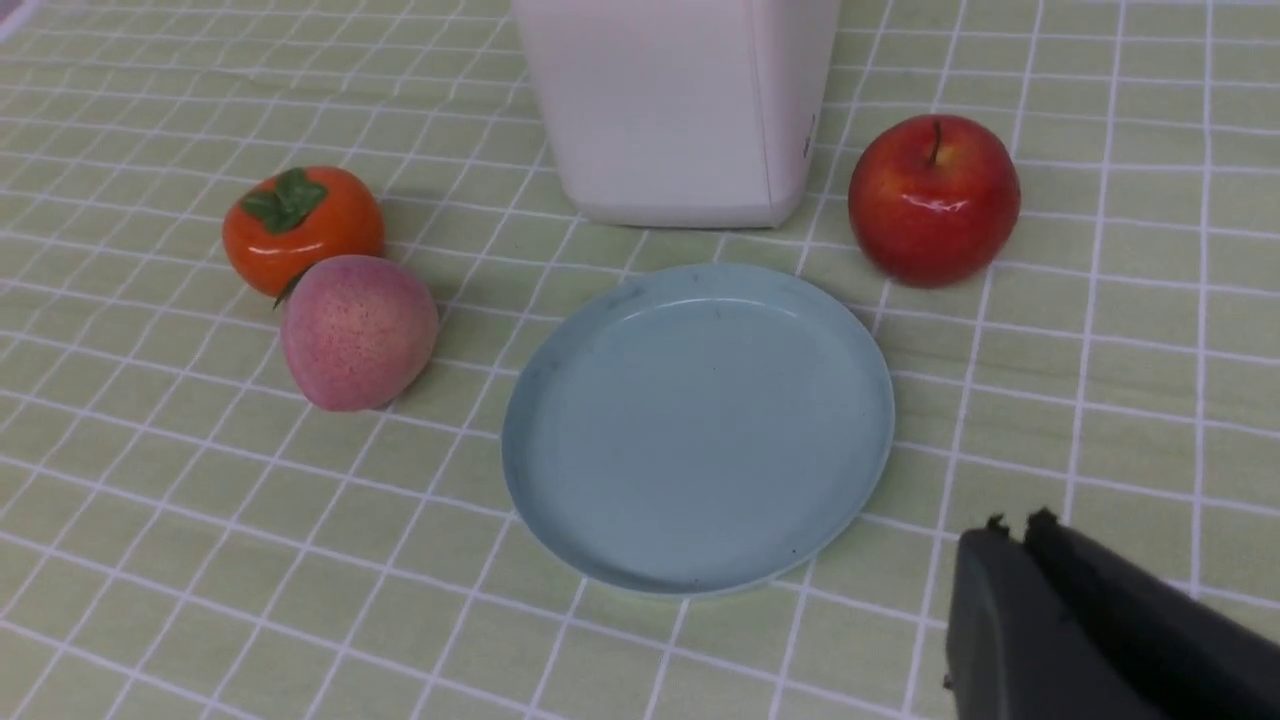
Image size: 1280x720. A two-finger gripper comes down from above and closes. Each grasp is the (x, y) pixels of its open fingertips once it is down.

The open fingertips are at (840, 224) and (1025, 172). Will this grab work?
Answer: Yes

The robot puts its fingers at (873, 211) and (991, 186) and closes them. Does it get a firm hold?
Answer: No

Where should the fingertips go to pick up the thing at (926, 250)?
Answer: [[835, 204], [1033, 197]]

